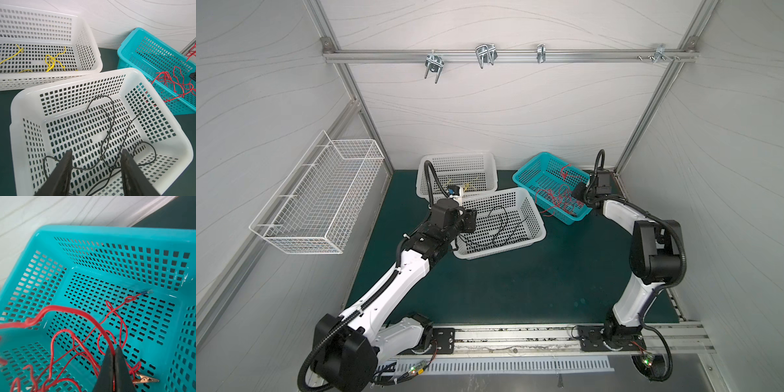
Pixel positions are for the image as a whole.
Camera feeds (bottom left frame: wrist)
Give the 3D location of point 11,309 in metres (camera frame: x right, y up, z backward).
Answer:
(-0.188, -0.031, -0.270)

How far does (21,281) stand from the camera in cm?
27.2

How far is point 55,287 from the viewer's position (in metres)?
0.32

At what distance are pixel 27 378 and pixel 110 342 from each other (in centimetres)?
18.8

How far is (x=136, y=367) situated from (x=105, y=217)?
315 millimetres

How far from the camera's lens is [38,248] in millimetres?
275

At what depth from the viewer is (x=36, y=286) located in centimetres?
29.0

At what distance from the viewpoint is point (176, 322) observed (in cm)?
16.6

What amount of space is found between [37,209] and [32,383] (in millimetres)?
303

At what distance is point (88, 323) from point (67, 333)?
0.197 ft

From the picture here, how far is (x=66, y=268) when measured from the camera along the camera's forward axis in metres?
0.32

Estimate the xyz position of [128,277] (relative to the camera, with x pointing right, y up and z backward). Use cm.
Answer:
(6.3, 3.1, -21.6)

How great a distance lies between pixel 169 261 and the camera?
0.429 feet

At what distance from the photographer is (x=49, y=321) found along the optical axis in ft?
1.03

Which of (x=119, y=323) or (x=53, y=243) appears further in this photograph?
(x=53, y=243)

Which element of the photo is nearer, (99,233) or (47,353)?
(99,233)

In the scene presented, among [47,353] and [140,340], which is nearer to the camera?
[140,340]
